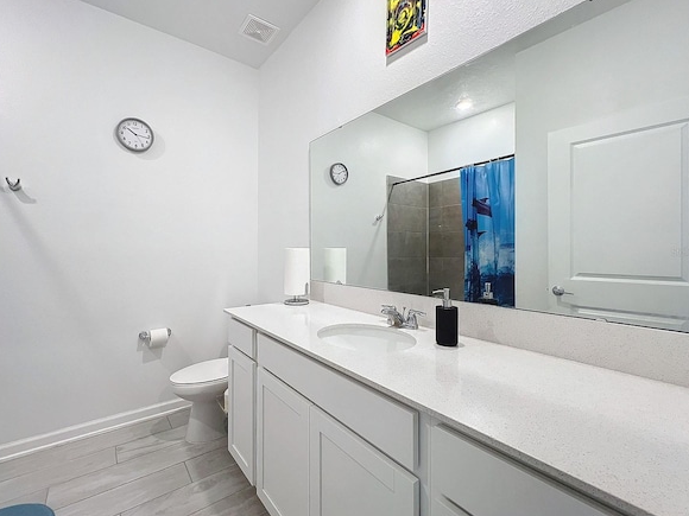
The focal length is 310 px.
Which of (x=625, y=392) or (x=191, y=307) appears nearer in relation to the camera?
(x=625, y=392)

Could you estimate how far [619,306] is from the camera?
2.89ft

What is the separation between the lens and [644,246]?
838mm

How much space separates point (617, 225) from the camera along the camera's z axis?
88cm

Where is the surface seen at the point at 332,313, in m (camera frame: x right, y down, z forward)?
(-0.07, 0.29, 1.65)

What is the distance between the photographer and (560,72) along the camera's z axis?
0.98 m

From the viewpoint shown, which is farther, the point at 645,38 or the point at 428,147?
the point at 428,147

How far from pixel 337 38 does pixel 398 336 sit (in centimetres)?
169

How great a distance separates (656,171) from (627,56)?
1.06 feet

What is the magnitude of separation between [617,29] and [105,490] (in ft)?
8.86

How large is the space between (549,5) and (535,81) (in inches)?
8.6

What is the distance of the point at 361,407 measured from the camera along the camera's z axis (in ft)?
2.82

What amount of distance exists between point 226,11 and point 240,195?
1.24 metres

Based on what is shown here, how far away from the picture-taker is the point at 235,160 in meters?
2.56

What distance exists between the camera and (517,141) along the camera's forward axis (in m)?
1.09

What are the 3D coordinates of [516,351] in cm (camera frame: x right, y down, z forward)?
(55, 30, 104)

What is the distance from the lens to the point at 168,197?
88.6 inches

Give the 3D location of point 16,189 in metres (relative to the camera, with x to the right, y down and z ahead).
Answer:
(-1.89, -0.40, 1.74)

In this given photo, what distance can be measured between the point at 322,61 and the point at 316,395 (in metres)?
1.90

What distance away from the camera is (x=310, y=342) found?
1135mm

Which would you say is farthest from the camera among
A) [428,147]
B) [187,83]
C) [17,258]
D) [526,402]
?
[187,83]

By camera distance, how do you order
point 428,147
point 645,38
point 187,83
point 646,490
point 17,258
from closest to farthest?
point 646,490, point 645,38, point 428,147, point 17,258, point 187,83

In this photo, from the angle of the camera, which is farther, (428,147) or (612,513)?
(428,147)
